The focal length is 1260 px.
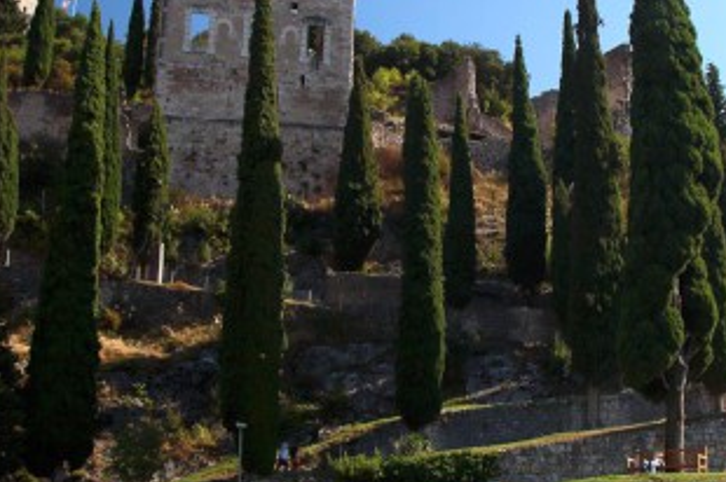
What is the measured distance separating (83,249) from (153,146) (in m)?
14.6

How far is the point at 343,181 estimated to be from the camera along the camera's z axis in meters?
48.8

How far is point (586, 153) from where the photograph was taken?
38.0 m

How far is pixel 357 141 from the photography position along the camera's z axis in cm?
4933

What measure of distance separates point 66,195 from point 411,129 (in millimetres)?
13192

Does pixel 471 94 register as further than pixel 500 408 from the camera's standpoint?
Yes

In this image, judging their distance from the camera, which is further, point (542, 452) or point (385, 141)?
point (385, 141)

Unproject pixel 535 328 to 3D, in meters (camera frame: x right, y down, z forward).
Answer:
(6.05, 3.08, 43.90)

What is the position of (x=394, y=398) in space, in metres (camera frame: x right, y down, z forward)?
(0.98, 4.86, 38.56)

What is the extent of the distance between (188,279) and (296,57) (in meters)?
16.0

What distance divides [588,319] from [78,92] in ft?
54.8

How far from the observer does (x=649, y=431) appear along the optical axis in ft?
102

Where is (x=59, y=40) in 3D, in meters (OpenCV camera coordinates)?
(-17.45, -11.54, 74.21)

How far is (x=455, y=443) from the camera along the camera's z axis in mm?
35776

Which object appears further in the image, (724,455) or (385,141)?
(385,141)

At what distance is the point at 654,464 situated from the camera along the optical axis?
2730 centimetres

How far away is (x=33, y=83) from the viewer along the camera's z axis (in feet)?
198

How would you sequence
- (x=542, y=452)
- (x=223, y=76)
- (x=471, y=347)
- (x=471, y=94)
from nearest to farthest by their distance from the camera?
(x=542, y=452) → (x=471, y=347) → (x=223, y=76) → (x=471, y=94)

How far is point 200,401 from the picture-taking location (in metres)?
40.5

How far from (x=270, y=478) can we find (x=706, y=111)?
520 inches

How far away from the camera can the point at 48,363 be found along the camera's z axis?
33.4 meters

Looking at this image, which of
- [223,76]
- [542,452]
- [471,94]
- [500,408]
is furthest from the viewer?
[471,94]

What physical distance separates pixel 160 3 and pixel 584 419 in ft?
119
